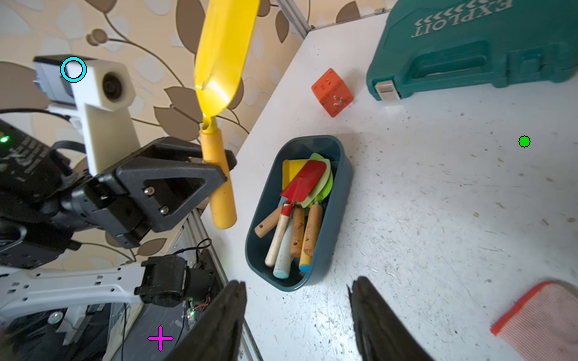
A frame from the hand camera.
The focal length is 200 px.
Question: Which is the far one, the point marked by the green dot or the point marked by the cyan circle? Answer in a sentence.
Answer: Between the point marked by the green dot and the point marked by the cyan circle, the one lying at greater depth is the point marked by the green dot.

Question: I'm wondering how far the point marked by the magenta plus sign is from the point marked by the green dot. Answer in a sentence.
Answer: As the crow flies, the point marked by the green dot to the point marked by the magenta plus sign is 82.3cm.

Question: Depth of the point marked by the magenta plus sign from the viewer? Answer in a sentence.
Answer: The point marked by the magenta plus sign lies at roughly 54.0cm from the camera.

